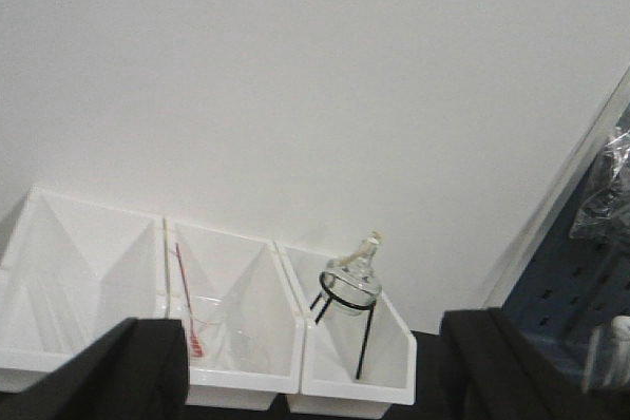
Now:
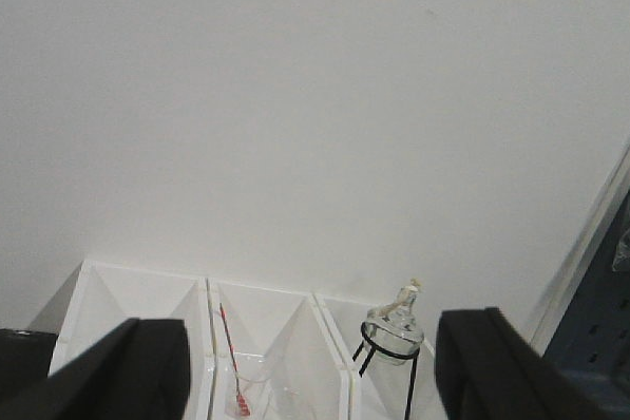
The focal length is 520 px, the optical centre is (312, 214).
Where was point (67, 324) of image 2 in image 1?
[10, 252]
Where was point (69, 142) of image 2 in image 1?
[19, 59]
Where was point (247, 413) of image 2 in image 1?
[200, 354]
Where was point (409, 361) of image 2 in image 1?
[366, 312]
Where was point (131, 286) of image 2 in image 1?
[83, 220]
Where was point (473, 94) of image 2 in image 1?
[452, 47]
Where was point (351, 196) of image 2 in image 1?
[321, 144]
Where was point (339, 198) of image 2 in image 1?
[307, 145]
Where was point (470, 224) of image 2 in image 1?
[437, 182]
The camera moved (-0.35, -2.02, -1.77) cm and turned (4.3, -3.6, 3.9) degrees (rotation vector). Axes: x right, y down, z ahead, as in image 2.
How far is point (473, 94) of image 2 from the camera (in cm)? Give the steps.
Same point in image 1: (452, 47)
Lens distortion: small
Corrected for the turn = (452, 47) rotated by (-4.3, 3.6, -3.9) degrees = (474, 76)
Shift in y = 76 - 94 = -18 px
Pixels from centre = 76 - 214 = -138 px
Depth = (focal length * move down - pixels from centre * move ahead) / shift = (520 * (-2.02) - (-138) * (-1.77)) / (-18) = (-1050.4 - 244.26) / (-18) = -1294.66 / (-18) = 71.9 cm
